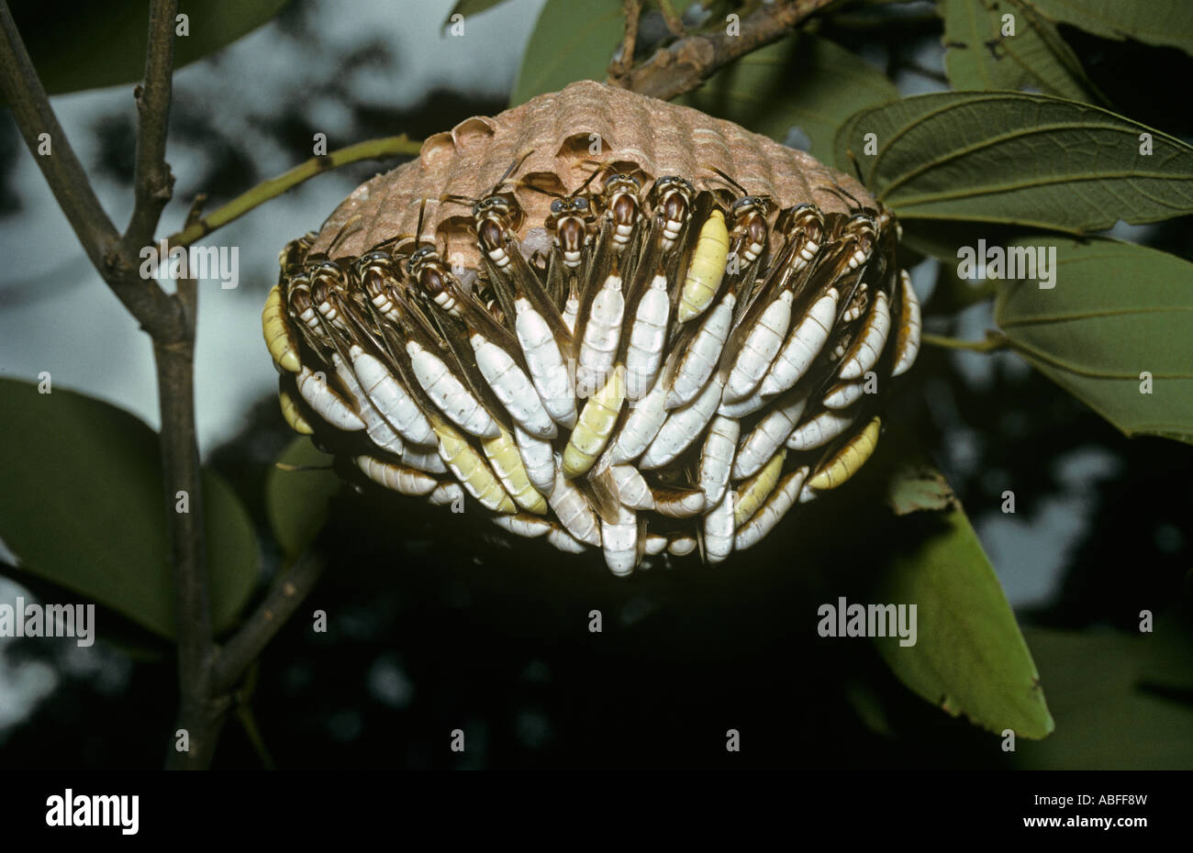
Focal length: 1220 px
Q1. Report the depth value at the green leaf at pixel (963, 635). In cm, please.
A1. 14.1 centimeters, roughly.

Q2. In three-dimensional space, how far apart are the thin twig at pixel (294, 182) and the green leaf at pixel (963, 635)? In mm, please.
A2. roughly 92 millimeters

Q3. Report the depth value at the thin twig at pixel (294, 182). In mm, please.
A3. The thin twig at pixel (294, 182) sits about 137 millimeters away.

